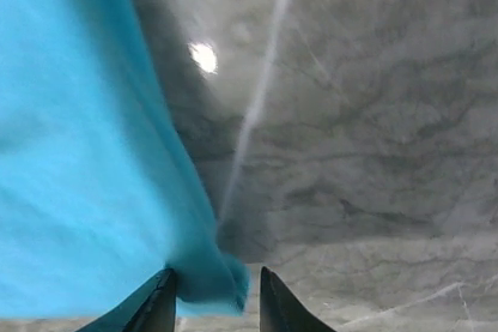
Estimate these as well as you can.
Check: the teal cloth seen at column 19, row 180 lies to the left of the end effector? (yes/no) yes
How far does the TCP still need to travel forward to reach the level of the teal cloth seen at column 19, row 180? 25mm
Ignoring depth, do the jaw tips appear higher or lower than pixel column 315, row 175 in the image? lower
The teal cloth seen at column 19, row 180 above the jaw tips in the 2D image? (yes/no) yes
